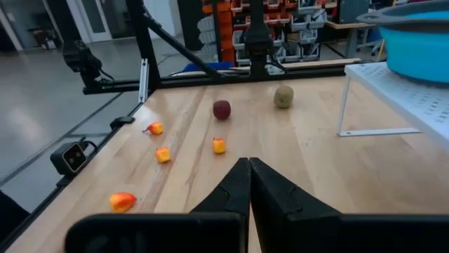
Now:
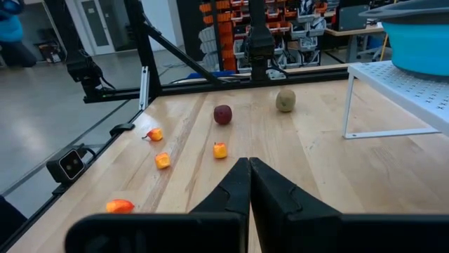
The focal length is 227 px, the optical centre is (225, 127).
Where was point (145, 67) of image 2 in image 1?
[145, 60]
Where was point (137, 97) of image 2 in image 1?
[137, 89]
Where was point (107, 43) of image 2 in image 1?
[104, 30]
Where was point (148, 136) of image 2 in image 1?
[148, 130]
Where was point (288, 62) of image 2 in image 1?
[287, 54]
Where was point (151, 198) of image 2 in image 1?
[152, 191]
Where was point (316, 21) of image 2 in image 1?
[317, 13]
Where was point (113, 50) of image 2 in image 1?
[110, 38]
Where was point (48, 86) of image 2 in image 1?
[44, 73]
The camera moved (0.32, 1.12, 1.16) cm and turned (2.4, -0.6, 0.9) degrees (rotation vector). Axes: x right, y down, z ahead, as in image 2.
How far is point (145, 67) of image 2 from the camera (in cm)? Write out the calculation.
Same point in image 1: (145, 60)
Lens distortion: small
With the camera's turn undone = (145, 60) rotated by (-2.4, 0.6, -0.9) degrees = (148, 72)
Disparity in y = 72 - 67 = 5 px, too small to triangulate
Depth ≈ 73.5 cm
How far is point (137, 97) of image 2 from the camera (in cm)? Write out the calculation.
Same point in image 1: (137, 89)
Lens distortion: small
With the camera's turn undone = (137, 89) rotated by (-2.4, 0.6, -0.9) degrees = (140, 100)
Disparity in x = 140 - 137 = 3 px, too small to triangulate
Depth ≈ 81.1 cm
